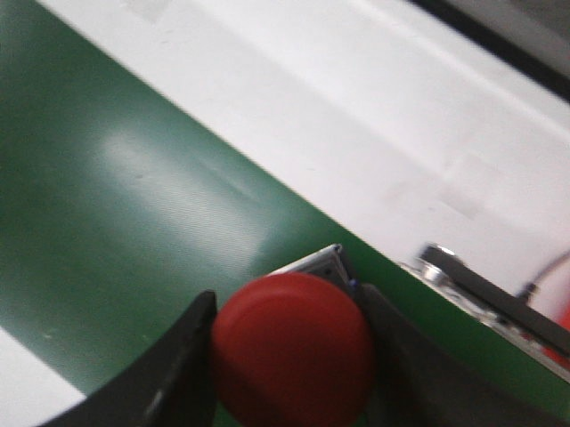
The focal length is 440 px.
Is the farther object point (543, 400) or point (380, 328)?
point (543, 400)

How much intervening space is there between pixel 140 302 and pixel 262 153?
134 millimetres

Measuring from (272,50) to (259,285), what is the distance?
0.261m

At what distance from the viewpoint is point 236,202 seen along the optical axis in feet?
0.769

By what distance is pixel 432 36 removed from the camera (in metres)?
0.320

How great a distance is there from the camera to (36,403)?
0.958ft

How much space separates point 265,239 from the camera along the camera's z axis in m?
0.232

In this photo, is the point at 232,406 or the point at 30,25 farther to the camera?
the point at 30,25

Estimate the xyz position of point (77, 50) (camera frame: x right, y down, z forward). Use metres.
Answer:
(-0.116, -0.086, 0.249)

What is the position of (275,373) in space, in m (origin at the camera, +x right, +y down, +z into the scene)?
(-0.001, 0.034, 0.088)

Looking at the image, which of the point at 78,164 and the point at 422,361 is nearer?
the point at 422,361

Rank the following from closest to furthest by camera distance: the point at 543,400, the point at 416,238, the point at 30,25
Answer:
1. the point at 543,400
2. the point at 30,25
3. the point at 416,238

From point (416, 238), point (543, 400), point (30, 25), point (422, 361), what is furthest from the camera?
point (416, 238)

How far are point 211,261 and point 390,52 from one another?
203mm

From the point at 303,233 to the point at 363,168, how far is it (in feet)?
0.325

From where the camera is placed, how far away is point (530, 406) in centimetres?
6.4

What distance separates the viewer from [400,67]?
0.319 metres

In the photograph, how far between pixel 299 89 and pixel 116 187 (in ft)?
0.492

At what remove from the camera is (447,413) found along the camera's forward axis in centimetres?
6.2

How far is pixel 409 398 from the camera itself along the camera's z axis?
70mm

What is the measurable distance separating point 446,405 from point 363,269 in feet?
0.545

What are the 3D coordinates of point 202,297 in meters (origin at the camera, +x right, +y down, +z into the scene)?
(-0.019, 0.023, 0.106)

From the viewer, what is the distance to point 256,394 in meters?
0.088
